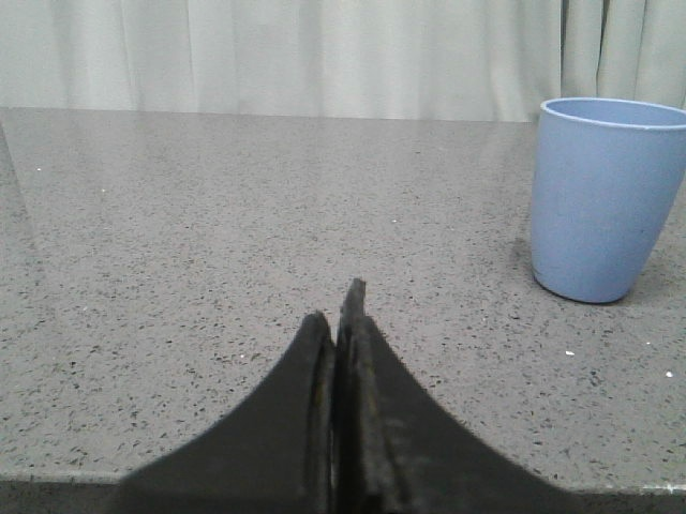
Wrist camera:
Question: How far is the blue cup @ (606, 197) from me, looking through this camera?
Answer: 272 mm

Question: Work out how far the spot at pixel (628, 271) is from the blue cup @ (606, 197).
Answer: 53 mm

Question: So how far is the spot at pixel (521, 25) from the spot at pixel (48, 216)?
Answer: 635 mm

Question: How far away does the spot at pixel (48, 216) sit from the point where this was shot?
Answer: 406 mm

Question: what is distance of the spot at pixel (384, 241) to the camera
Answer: 379 mm

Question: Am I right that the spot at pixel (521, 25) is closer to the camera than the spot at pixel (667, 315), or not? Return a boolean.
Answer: False

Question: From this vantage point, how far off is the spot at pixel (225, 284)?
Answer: 315 mm

